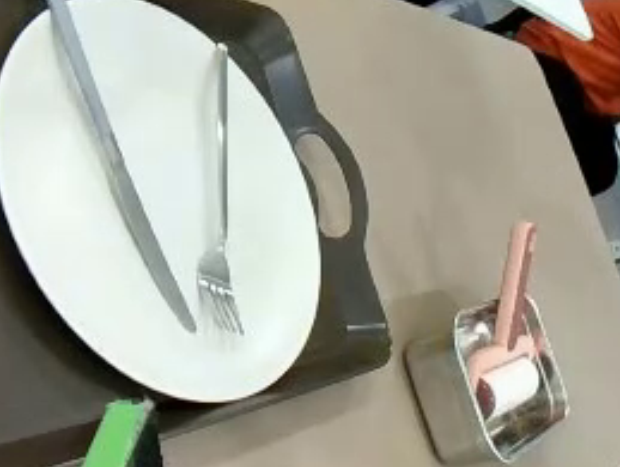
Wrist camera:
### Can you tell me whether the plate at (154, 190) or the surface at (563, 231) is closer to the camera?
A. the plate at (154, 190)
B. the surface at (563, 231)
A. the plate at (154, 190)

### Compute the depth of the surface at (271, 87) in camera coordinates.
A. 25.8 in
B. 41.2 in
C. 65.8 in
A. 25.8 in

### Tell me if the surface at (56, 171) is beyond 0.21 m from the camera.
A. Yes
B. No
A. Yes

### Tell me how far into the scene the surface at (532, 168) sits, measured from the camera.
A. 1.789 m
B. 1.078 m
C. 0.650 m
B. 1.078 m

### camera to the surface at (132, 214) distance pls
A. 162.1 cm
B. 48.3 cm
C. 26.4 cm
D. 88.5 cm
B. 48.3 cm

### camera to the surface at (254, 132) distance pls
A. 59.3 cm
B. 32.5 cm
A. 59.3 cm

